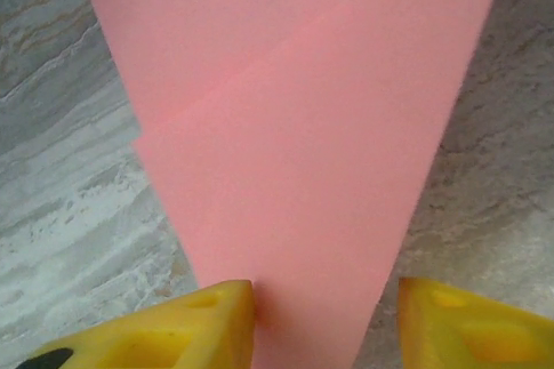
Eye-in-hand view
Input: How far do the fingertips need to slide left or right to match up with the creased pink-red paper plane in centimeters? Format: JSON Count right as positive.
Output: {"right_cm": -0.8}
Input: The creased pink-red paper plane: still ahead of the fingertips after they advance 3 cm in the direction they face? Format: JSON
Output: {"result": true}
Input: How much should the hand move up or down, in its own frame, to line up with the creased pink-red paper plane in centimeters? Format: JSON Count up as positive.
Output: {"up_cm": 5.2}
